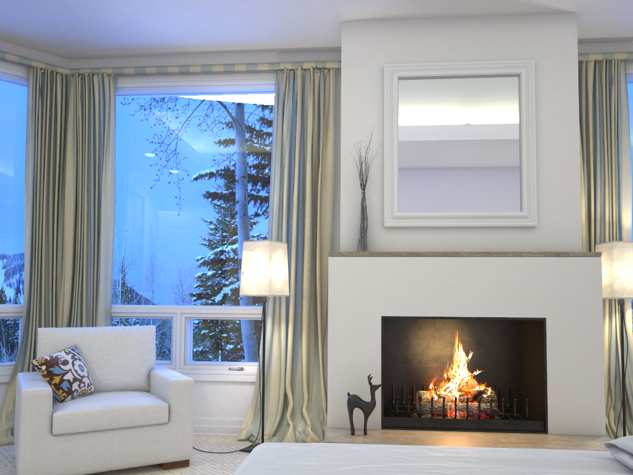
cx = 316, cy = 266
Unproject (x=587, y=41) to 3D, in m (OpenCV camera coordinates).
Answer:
(1.71, -1.42, 3.45)

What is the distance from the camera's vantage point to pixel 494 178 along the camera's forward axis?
3.07 m

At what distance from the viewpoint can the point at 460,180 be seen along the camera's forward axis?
3089 millimetres

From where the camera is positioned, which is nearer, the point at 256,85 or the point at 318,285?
the point at 318,285

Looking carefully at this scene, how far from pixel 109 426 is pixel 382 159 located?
2017 mm

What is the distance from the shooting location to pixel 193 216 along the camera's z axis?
12.1 feet

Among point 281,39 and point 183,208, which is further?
point 183,208

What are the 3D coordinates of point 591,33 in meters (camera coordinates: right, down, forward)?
(1.67, -1.42, 3.33)

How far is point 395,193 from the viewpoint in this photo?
122 inches

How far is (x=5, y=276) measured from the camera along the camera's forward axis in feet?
11.5

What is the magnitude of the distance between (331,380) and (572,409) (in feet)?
4.19

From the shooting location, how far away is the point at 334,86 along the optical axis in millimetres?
3518

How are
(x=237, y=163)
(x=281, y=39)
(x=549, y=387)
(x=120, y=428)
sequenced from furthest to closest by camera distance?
(x=237, y=163) > (x=281, y=39) > (x=549, y=387) > (x=120, y=428)

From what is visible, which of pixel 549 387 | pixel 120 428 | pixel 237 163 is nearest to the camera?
pixel 120 428

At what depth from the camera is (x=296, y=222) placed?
3.45m

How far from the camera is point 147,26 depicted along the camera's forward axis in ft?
10.8

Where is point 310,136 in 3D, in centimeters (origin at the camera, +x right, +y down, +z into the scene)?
(-4, -83, 348)

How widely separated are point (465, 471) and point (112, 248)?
3.07 metres

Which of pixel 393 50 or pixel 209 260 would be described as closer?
pixel 393 50

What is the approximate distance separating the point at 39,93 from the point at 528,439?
362 centimetres

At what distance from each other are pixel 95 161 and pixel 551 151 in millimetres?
2869

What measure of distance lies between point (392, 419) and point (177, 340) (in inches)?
58.9

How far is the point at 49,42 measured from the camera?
3.51 meters
